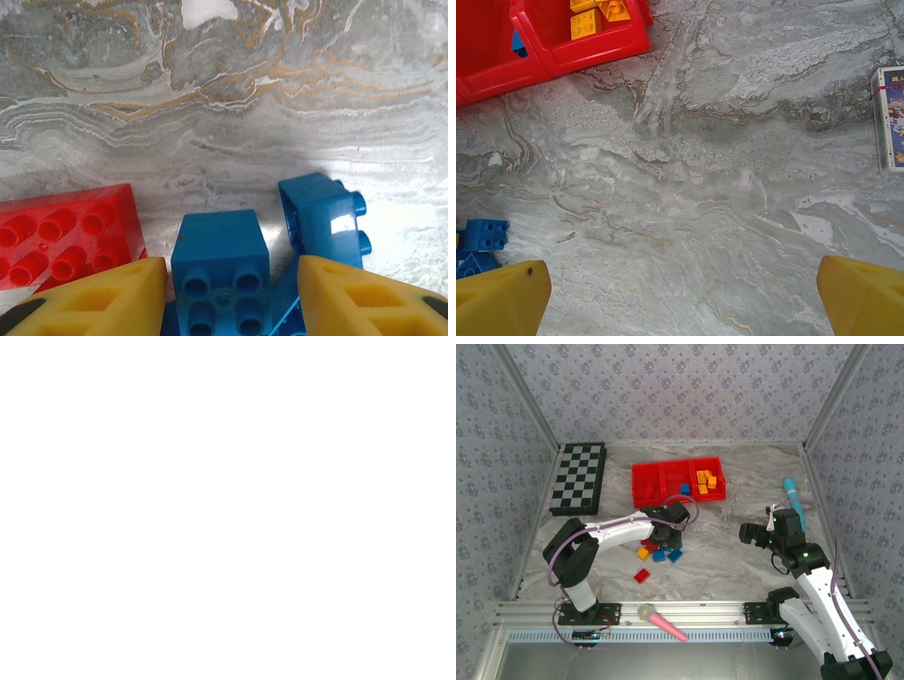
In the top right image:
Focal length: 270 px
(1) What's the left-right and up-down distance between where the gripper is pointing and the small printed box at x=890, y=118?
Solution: Just 16.6 cm to the right and 1.6 cm up.
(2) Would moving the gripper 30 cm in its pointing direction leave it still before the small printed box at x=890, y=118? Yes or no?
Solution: no
